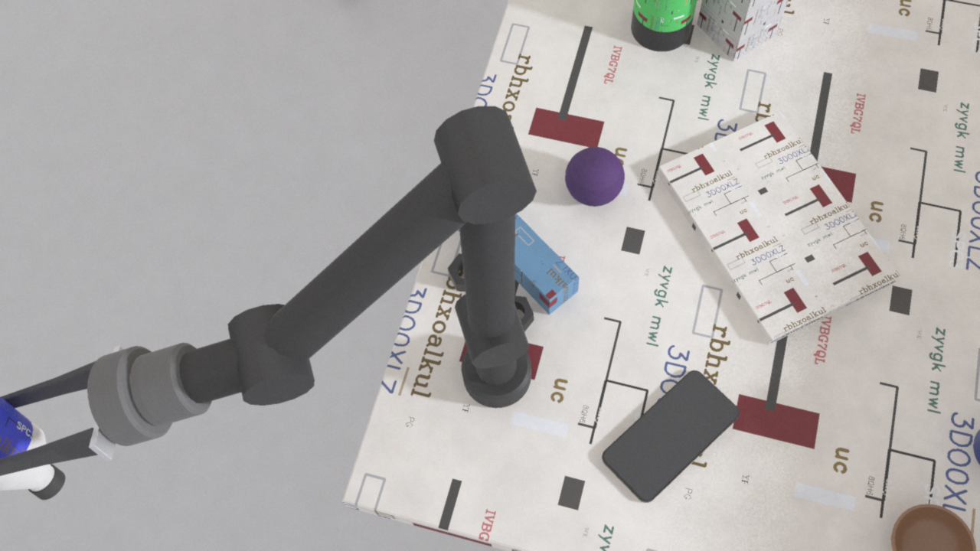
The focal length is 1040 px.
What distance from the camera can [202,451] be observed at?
1786mm

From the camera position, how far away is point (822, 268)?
45.71 inches

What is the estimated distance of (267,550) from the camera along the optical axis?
5.613ft

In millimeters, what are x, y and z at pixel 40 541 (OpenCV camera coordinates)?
(-750, 444, 1733)

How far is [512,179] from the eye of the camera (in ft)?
2.295

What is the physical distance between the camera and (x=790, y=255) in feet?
3.836

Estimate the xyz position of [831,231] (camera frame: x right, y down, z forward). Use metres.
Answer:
(0.388, -0.050, 1.180)

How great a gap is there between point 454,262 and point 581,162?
0.183 metres

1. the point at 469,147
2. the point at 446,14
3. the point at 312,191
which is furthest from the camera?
the point at 446,14

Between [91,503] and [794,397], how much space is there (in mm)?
1215

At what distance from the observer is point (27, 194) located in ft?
6.609

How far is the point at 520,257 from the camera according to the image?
1156 millimetres

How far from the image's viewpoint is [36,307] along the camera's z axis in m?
1.913

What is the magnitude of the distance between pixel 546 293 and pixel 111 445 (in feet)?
1.599

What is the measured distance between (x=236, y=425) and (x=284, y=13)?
89.0 cm

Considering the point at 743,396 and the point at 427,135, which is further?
the point at 427,135
